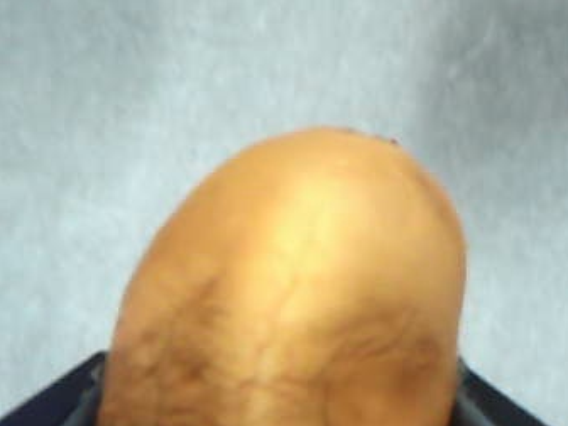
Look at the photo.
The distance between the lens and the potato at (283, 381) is 90mm.
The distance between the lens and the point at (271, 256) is 94mm.
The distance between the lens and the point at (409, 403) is 97mm.
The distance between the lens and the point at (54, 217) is 297mm.
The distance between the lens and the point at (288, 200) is 98mm.
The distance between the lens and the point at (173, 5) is 286mm.
